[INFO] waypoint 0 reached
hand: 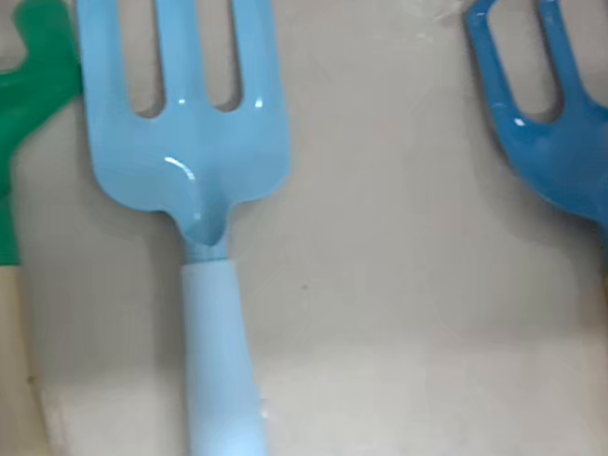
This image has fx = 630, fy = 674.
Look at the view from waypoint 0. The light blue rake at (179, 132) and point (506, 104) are one hundred fourteen millimetres apart.
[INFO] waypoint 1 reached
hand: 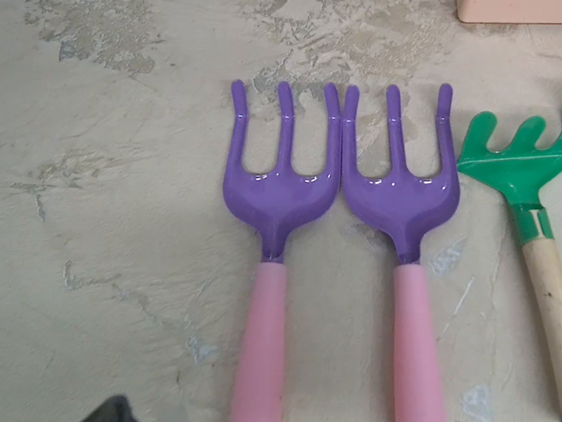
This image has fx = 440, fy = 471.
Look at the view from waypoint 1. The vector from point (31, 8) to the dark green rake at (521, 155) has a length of three hundred eighty-two millimetres.
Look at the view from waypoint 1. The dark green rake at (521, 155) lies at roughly two hundred forty-eight millimetres from the camera.
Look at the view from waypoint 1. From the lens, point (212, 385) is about two hundred forty-six millimetres away.
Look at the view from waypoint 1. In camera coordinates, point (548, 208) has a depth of two hundred forty-three millimetres.
